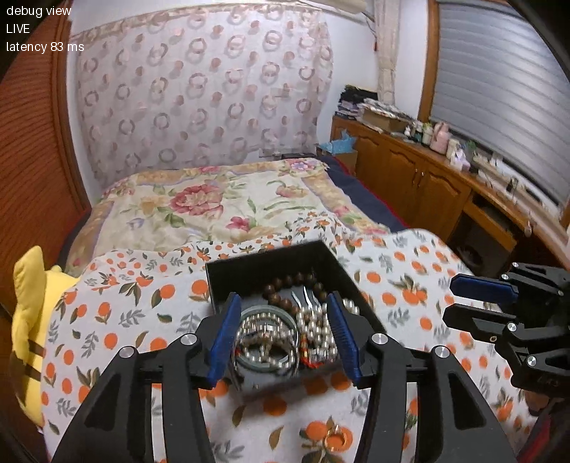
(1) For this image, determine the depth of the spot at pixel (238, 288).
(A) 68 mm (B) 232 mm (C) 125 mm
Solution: (B) 232 mm
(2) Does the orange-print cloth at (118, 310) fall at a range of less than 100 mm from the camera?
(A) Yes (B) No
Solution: (B) No
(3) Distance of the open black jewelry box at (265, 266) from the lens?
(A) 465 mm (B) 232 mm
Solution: (B) 232 mm
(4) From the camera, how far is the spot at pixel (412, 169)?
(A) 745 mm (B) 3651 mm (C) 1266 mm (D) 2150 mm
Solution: (C) 1266 mm
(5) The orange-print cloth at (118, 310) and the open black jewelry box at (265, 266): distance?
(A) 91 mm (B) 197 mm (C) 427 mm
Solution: (B) 197 mm
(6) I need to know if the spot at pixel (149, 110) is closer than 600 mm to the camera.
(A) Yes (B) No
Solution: (B) No
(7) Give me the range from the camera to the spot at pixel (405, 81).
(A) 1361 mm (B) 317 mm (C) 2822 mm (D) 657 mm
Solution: (A) 1361 mm
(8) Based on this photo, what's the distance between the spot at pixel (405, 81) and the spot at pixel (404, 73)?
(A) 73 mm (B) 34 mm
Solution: (A) 73 mm
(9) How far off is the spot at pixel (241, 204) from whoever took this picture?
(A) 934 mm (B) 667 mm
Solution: (A) 934 mm
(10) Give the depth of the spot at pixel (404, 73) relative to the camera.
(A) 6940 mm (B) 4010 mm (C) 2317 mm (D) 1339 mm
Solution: (D) 1339 mm
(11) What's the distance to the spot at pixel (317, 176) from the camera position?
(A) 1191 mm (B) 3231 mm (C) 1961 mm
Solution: (A) 1191 mm
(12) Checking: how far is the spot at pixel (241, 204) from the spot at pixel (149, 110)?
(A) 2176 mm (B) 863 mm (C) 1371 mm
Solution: (C) 1371 mm
